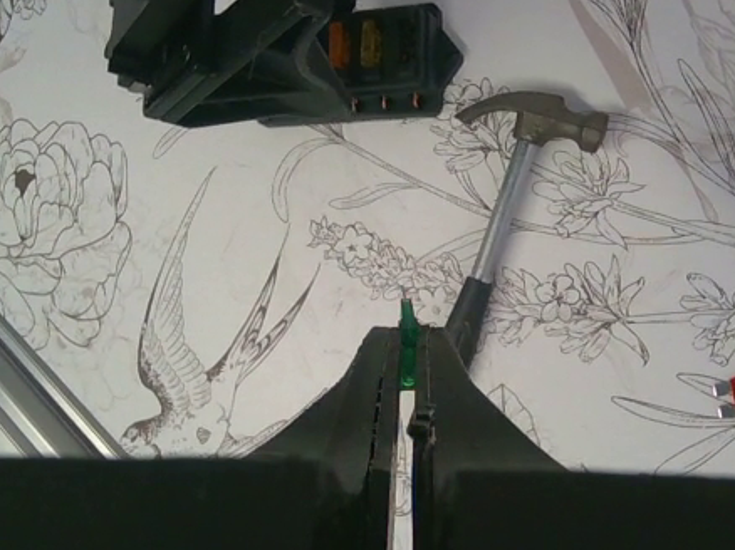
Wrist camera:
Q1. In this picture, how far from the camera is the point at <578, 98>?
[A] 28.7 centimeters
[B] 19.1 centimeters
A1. A

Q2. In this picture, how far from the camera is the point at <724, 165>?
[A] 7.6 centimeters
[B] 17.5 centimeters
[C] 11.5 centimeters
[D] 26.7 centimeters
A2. D

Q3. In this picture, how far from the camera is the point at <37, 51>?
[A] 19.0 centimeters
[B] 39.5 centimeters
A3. B

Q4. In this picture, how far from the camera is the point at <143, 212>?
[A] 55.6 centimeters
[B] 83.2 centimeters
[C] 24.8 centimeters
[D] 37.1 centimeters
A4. D

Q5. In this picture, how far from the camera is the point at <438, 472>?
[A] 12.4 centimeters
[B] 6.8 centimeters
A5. B

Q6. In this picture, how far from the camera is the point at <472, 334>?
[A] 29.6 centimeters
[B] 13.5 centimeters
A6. A

